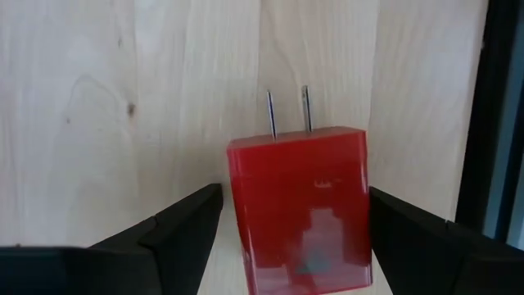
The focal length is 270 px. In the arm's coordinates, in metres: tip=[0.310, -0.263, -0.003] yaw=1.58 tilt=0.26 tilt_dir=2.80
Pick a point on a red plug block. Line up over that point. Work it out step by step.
Red plug block: pixel (298, 209)
Where the gripper would land: (288, 196)
Error right in the image ≈ -0.001 m
Error up in the image ≈ 0.003 m
Image right, in the arm's axes = (cos(yaw), sin(yaw)) = (cos(1.58), sin(1.58)) = (-0.009, 1.000)
Image up, in the arm's axes = (-sin(yaw), cos(yaw)) = (-1.000, -0.009)
Move = error right · image right + error up · image up = -0.001 · (-0.009, 1.000) + 0.003 · (-1.000, -0.009) = (-0.003, -0.001) m
New position = tip + move = (0.310, -0.263) + (-0.003, -0.001) = (0.307, -0.264) m
Length of the move = √((-0.003)² + (-0.001)²) = 0.003 m
Lined up to begin with (within 0.02 m)? 0.003 < 0.02, so yes
